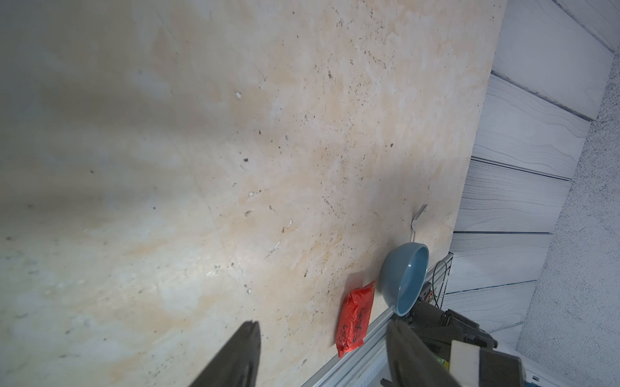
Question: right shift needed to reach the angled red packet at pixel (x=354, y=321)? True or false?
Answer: true

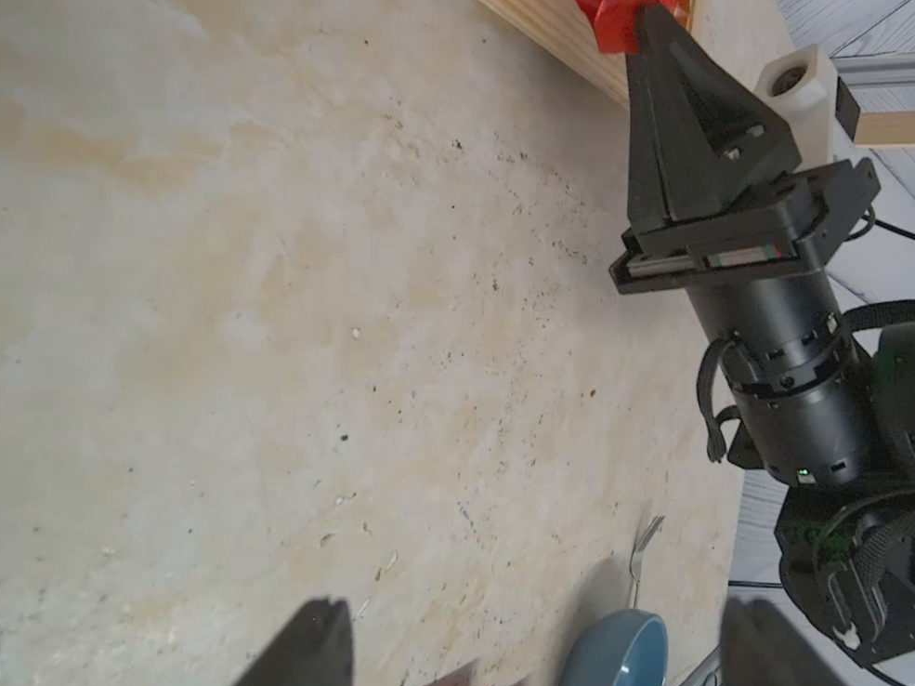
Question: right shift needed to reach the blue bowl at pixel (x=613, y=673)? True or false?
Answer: true

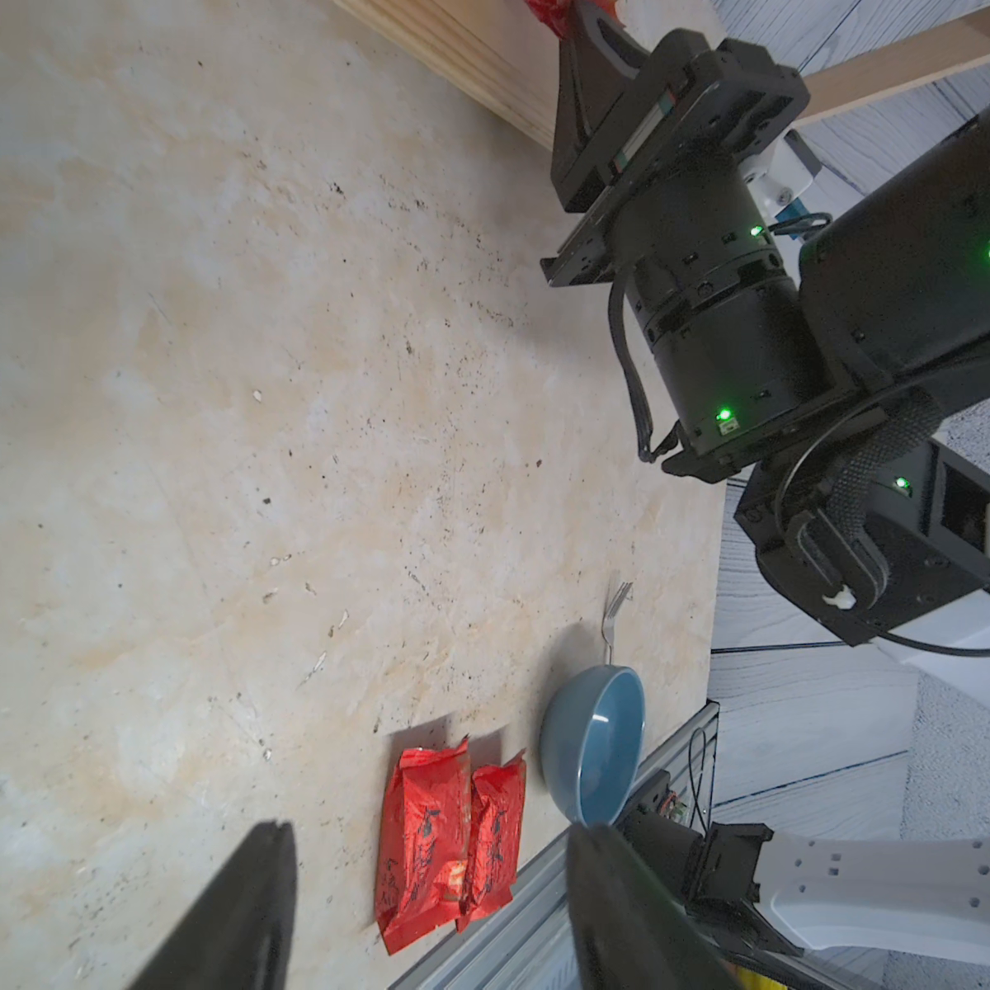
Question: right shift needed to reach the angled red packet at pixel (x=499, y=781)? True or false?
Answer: true

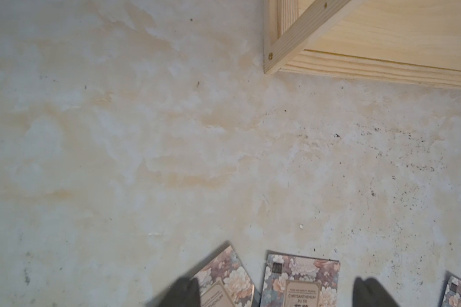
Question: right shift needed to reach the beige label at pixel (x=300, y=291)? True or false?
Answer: true

